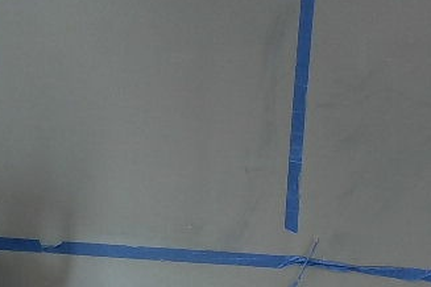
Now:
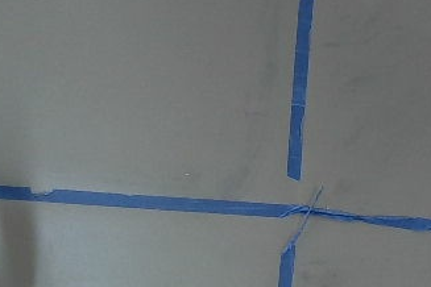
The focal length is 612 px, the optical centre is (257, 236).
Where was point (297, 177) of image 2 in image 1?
[294, 229]
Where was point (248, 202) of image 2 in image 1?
[248, 253]
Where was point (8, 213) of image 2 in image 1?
[18, 265]
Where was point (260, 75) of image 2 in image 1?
[259, 134]
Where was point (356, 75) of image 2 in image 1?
[350, 134]
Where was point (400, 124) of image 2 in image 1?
[391, 179]
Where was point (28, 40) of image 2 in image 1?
[40, 101]
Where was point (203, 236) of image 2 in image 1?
[205, 286]
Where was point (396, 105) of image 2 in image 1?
[387, 162]
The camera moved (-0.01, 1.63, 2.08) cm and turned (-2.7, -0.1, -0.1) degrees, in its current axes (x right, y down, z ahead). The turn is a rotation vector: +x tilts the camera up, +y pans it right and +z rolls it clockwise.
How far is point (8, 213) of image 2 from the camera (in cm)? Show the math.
In image 1: (18, 265)
Lens distortion: small
Without the rotation = (18, 265) rotated by (2.7, 0.1, 0.1) degrees = (19, 236)
Disparity in y = 236 - 213 = 23 px
Pixels from centre = 236 - 236 = 0 px
Depth = (focal length * move down - pixels from centre * move ahead) / disparity = (612 * 1.63 - 0 * 2.08) / 23 = (997.56 - 0) / 23 = 997.56 / 23 = 43.4 cm
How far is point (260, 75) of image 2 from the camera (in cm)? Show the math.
In image 1: (259, 134)
Lens distortion: small
Without the rotation = (259, 134) rotated by (2.7, 0.1, 0.1) degrees = (260, 104)
Disparity in y = 104 - 75 = 29 px
Pixels from centre = 104 - 236 = -132 px
Depth = (focal length * move down - pixels from centre * move ahead) / disparity = (612 * 1.63 - (-132) * 2.08) / 29 = (997.56 - (-274.56)) / 29 = 1272.12 / 29 = 43.9 cm
